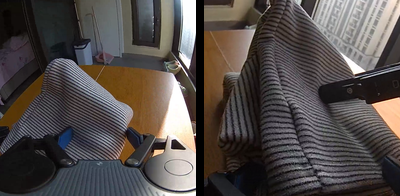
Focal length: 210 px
Weighing pixel (267,59) against pixel (380,48) for camera distance, the nearer is pixel (267,59).
Weighing pixel (232,133) against pixel (247,15) for camera distance, the nearer is pixel (232,133).
Weighing pixel (367,63) against pixel (234,5) for camera distance, the nearer is pixel (367,63).
